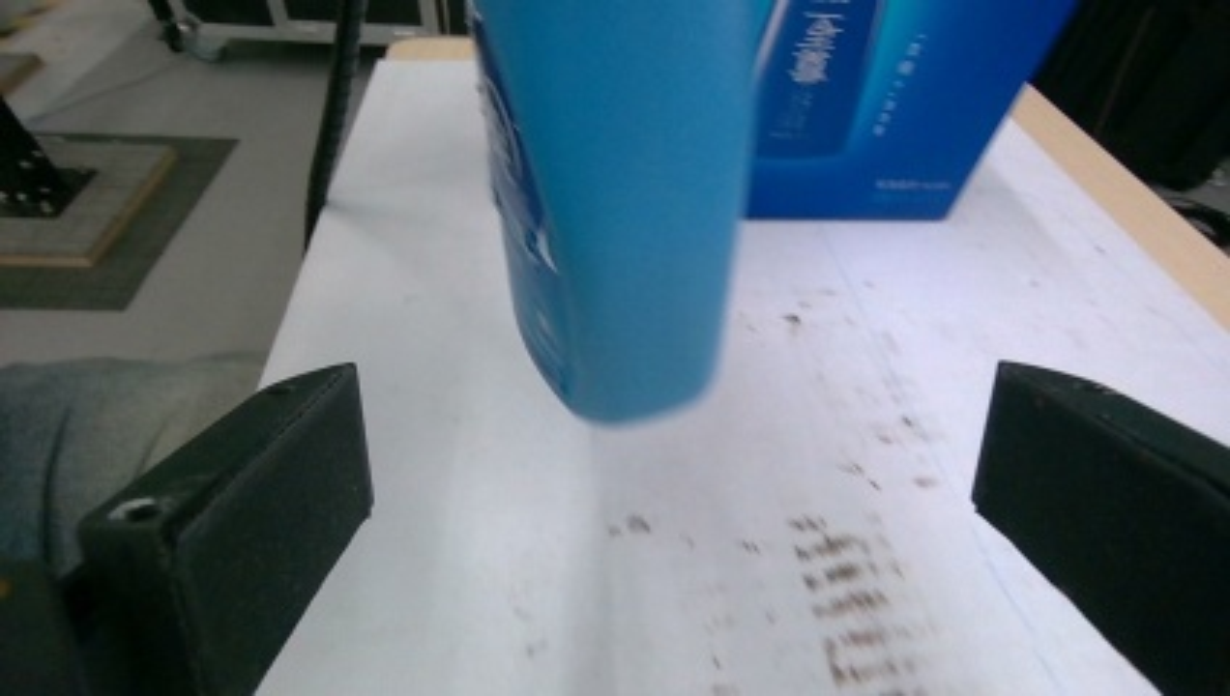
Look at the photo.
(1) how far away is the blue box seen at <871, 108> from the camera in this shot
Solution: 33.3 cm
